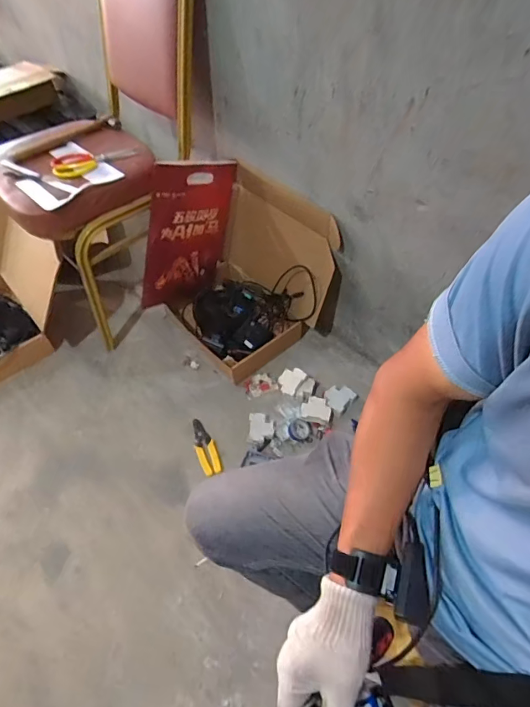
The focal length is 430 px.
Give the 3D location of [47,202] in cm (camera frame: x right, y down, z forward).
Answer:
(-51.9, -36.2, 102.9)

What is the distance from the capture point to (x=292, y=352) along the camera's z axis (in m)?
1.25

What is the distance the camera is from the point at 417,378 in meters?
0.41

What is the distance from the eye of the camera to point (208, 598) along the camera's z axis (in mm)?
900

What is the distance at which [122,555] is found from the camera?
0.97 metres

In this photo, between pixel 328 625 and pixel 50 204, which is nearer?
pixel 328 625

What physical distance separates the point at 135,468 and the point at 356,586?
2.644ft

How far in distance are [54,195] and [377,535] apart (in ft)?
3.45

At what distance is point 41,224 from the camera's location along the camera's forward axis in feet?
3.40

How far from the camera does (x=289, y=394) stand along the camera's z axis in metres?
1.17

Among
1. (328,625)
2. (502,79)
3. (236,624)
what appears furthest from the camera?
(236,624)

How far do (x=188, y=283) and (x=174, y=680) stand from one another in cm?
99.8

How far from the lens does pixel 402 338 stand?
104.0 cm

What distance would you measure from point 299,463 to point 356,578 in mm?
223

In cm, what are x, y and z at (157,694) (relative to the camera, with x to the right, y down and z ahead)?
(-20.4, 64.9, 81.9)

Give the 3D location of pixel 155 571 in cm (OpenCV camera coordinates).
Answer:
(-23.9, 47.6, 94.1)

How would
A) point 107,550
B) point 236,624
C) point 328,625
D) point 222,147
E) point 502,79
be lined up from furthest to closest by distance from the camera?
point 222,147 > point 107,550 > point 236,624 > point 502,79 > point 328,625

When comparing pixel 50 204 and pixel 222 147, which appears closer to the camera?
pixel 50 204

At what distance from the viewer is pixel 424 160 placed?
747mm

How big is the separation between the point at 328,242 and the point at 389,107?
37.4 cm

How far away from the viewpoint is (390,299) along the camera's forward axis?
1.07 m

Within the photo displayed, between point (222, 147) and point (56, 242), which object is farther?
point (222, 147)
